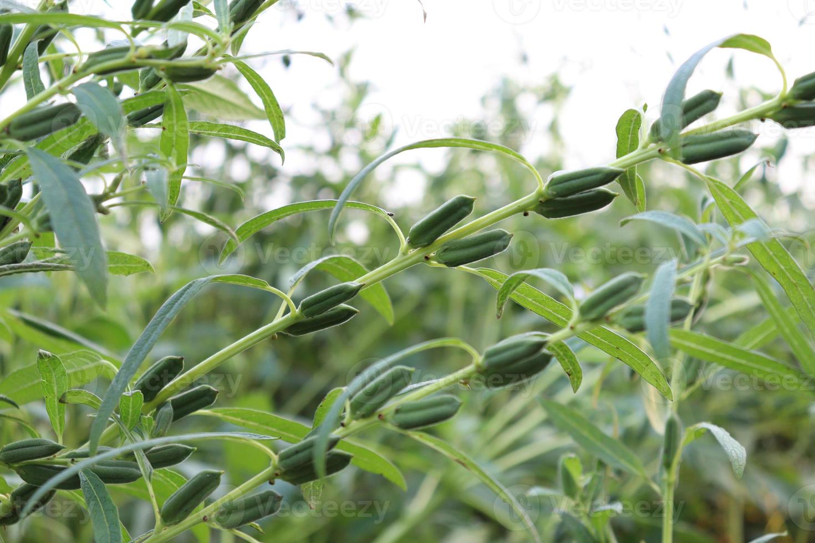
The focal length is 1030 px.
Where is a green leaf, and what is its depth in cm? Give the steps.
Pixel: (419, 146)
Edges: (340, 194), (518, 152)
Size in the image = sqrt((518 - 340)^2 + (194 - 152)^2) = 183 px
True size ≈ 6.0 cm
Depth = focal length * true size / size in the image = 1030 * 6.0 / 183 = 33.8 cm
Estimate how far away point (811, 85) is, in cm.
31.7
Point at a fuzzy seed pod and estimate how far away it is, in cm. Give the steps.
Pixel: (473, 247)
Edges: (436, 259), (512, 235)
Size in the image = sqrt((512 - 436)^2 + (259 - 235)^2) = 80 px
True size ≈ 2.6 cm
Depth = focal length * true size / size in the image = 1030 * 2.6 / 80 = 33.5 cm
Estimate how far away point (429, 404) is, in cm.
31.6
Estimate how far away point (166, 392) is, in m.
0.356
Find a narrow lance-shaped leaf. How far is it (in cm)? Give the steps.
Pixel: (72, 220)
Edges: (38, 149), (105, 302)
Size in the image = sqrt((105 - 38)^2 + (302 - 149)^2) = 167 px
True size ≈ 4.6 cm
Depth = focal length * true size / size in the image = 1030 * 4.6 / 167 = 28.4 cm
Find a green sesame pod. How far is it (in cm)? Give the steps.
Pixel: (579, 180)
Edges: (544, 189), (624, 170)
Size in the image = sqrt((624 - 544)^2 + (189 - 170)^2) = 82 px
True size ≈ 2.6 cm
Depth = focal length * true size / size in the image = 1030 * 2.6 / 82 = 32.7 cm
